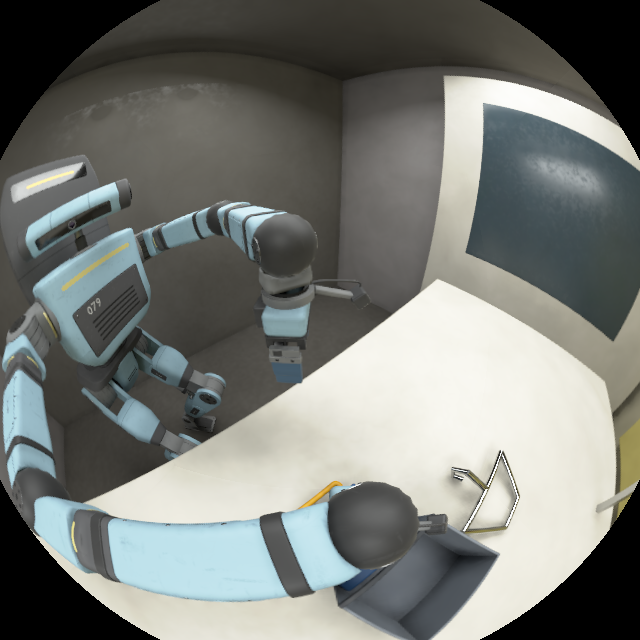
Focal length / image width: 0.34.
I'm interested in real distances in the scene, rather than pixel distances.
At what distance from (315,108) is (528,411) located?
8.054 feet

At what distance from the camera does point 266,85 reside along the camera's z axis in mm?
917

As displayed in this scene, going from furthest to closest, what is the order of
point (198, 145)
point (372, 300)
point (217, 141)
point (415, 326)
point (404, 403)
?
1. point (372, 300)
2. point (217, 141)
3. point (198, 145)
4. point (415, 326)
5. point (404, 403)

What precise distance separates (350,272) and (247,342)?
1.39 meters

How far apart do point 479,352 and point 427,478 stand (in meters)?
0.47

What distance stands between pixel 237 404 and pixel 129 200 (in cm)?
135.5

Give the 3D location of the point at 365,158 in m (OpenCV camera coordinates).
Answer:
(0.431, -1.529, 1.611)

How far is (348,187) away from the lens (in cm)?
192.1

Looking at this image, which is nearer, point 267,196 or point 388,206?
point 267,196

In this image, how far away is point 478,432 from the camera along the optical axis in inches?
14.58

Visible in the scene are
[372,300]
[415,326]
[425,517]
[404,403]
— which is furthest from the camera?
[372,300]

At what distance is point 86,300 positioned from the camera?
0.32m

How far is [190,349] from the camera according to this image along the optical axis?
166.4 centimetres

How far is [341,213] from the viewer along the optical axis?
2152mm

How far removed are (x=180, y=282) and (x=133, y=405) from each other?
3.504 ft

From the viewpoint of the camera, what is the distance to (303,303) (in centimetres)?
25.9

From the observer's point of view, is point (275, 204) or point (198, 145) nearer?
point (198, 145)

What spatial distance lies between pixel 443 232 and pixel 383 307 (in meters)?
1.19

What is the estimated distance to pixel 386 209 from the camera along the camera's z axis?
5.728 ft

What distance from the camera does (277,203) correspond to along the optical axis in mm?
1623

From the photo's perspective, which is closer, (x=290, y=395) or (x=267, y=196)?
(x=290, y=395)

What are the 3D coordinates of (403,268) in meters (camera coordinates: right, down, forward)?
(0.792, -0.489, 1.902)

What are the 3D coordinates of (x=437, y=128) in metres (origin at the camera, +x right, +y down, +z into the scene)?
(0.904, -1.474, 1.010)
